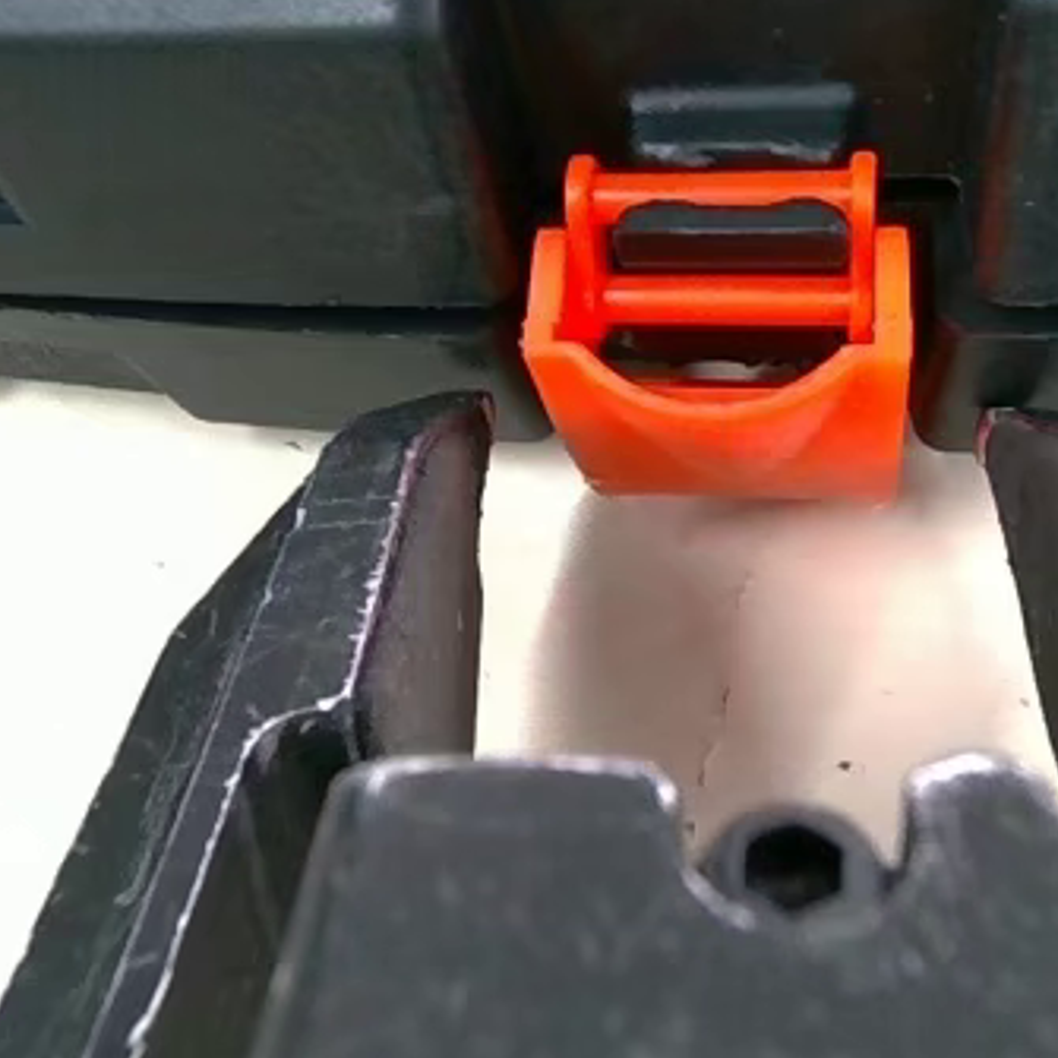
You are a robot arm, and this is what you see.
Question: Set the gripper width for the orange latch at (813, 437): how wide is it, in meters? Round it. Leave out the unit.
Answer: 0.03

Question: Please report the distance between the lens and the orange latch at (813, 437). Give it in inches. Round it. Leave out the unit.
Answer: 4

